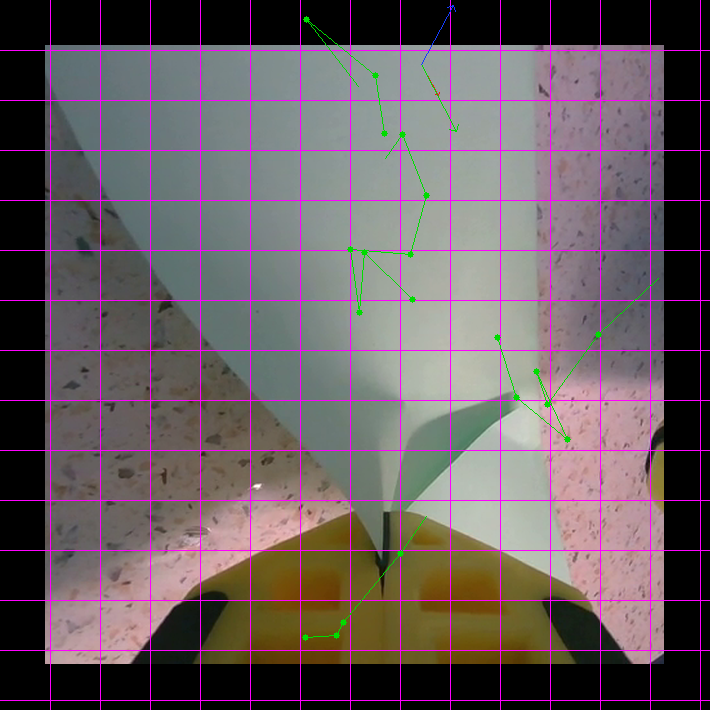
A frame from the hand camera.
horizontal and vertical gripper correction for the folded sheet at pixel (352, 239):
left 0.3 inches / up 1.8 inches
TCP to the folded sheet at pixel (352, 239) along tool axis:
1.5 inches
